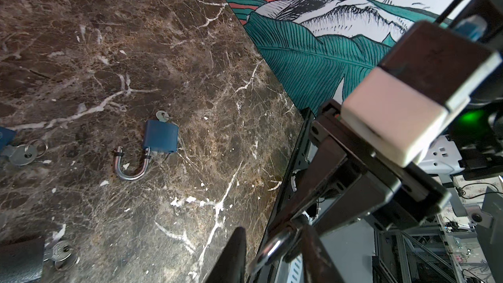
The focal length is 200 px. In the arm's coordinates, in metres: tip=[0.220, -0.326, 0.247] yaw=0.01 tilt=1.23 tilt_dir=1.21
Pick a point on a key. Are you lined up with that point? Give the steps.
Key: pixel (58, 253)
Spot straight below the gripper: (117, 257)
Gap right in the image ≈ -0.052 m
Gap up in the image ≈ 0.002 m
Image right, in the arm's axes = (cos(yaw), sin(yaw)) = (cos(0.01), sin(0.01)) = (1.000, 0.010)
Image up, in the arm's axes = (-sin(yaw), cos(yaw)) = (-0.010, 1.000)
Move = gap right × image right + gap up × image up = -0.052 × (1.000, 0.010) + 0.002 × (-0.010, 1.000) = (-0.052, 0.001) m
Goal = tip + move = (0.220, -0.326) + (-0.052, 0.001) = (0.168, -0.325) m
Length of the move = √((-0.052)² + 0.001²) = 0.052 m
Lined up (within 0.02 m)? 0.052 ≥ 0.02, so no
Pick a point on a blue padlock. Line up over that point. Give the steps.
Blue padlock: pixel (161, 132)
Spot straight below the gripper: (117, 257)
Gap right in the image ≈ -0.004 m
Gap up in the image ≈ 0.145 m
Image right, in the arm's axes = (cos(yaw), sin(yaw)) = (cos(0.01), sin(0.01)) = (1.000, 0.010)
Image up, in the arm's axes = (-sin(yaw), cos(yaw)) = (-0.010, 1.000)
Move = gap right × image right + gap up × image up = -0.004 × (1.000, 0.010) + 0.145 × (-0.010, 1.000) = (-0.005, 0.145) m
Goal = tip + move = (0.220, -0.326) + (-0.005, 0.145) = (0.215, -0.181) m
Length of the move = √((-0.005)² + 0.145²) = 0.145 m
Lined up already (within 0.02 m)? 0.145 ≥ 0.02, so no
